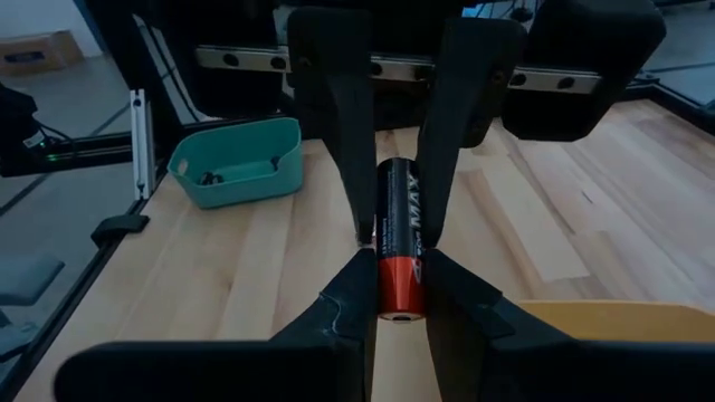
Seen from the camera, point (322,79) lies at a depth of 12.9 centimetres.
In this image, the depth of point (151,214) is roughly 44.5 centimetres.
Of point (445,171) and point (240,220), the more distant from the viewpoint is point (240,220).
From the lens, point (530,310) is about 23.0 centimetres away.
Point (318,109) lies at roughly 15.0 centimetres from the camera.
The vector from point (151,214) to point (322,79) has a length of 40.4 centimetres.
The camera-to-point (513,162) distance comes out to 44.9 centimetres.
